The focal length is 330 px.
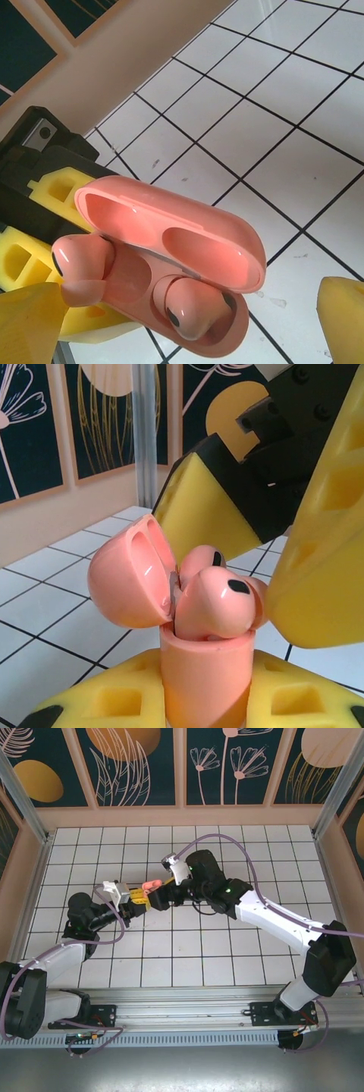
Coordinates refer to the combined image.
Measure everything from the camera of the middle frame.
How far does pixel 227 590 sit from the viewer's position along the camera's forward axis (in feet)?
0.207

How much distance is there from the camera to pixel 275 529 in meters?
0.170

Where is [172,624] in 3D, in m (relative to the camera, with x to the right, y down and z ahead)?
(-0.002, 0.017, 0.072)

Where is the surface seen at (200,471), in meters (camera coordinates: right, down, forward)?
(0.009, -0.034, 0.152)

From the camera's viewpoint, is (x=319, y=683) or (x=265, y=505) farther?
(x=265, y=505)

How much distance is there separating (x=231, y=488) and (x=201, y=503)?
0.018 metres

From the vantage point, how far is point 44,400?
1.995 feet

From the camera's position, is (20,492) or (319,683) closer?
(319,683)

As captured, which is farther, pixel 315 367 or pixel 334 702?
pixel 315 367

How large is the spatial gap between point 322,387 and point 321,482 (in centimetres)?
6.4

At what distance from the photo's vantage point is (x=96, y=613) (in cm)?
48.2

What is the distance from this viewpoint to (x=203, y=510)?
152 millimetres

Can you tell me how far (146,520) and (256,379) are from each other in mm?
736

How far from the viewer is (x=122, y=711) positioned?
0.231ft

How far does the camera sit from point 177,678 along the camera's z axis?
0.222 feet

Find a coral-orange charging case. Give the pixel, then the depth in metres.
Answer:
[203,683], 0.066 metres

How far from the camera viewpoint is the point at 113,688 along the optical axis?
0.070 metres

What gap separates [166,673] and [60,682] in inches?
13.74
